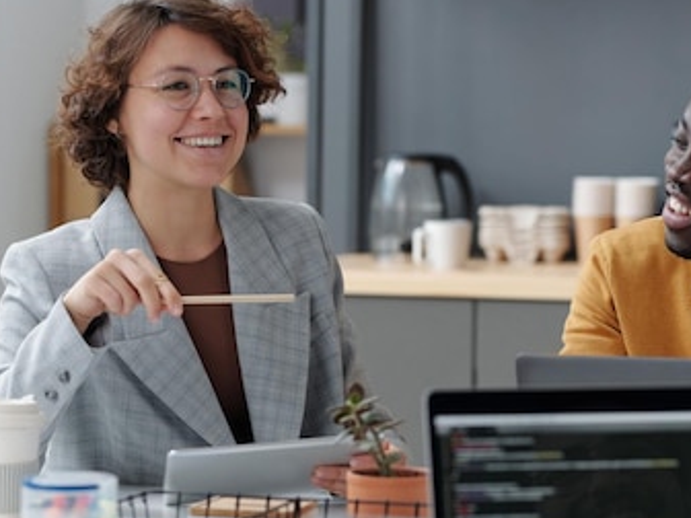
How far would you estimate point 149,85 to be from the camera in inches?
114

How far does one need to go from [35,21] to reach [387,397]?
1.69 metres

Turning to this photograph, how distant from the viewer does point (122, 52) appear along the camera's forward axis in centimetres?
290

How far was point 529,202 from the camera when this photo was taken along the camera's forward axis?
185 inches

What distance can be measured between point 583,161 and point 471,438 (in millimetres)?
3051

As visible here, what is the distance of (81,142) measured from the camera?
295 centimetres

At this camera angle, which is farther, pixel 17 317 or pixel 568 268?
pixel 568 268

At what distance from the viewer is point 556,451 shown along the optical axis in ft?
5.41

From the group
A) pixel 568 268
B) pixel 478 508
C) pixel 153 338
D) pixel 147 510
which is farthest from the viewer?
pixel 568 268

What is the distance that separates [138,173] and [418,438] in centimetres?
153

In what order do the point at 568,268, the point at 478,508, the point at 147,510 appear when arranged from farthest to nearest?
the point at 568,268 → the point at 147,510 → the point at 478,508

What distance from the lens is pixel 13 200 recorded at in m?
5.36

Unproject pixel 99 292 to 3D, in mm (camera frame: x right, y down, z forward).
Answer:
(-301, 42, 2428)

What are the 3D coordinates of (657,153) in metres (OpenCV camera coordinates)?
(0.72, -0.25, 4.56)

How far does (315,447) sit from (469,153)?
2413 mm

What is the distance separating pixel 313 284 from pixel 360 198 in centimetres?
185

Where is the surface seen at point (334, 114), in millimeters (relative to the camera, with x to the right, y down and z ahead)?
(-27, -344, 4699)

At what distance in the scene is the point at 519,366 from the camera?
6.94ft

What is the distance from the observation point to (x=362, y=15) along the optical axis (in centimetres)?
474

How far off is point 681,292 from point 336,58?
2160mm

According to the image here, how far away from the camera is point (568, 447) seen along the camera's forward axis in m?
1.65

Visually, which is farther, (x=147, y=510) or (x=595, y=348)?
(x=595, y=348)
